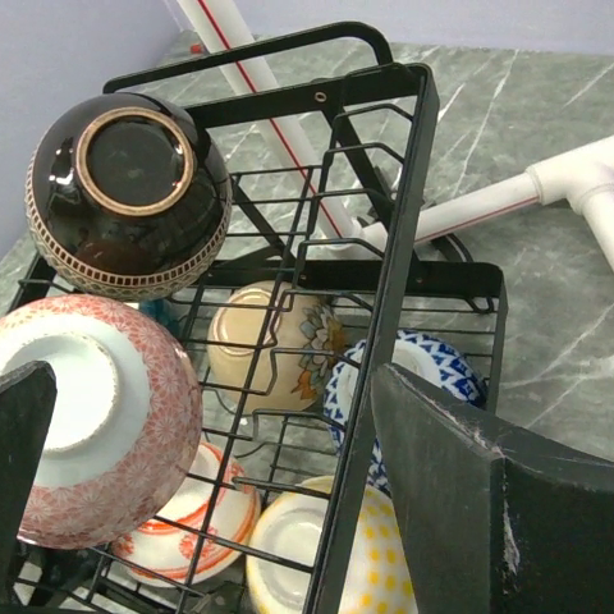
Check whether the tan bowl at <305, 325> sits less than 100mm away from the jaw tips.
No.
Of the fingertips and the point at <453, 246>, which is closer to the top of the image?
The point at <453, 246>.
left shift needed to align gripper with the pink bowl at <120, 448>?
Yes.
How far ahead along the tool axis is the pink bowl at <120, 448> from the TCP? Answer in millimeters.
14mm.
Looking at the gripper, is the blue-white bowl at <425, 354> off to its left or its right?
Right.
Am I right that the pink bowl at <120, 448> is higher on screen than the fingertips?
No.
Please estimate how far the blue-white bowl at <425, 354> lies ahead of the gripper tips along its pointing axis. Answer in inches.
5.1in.
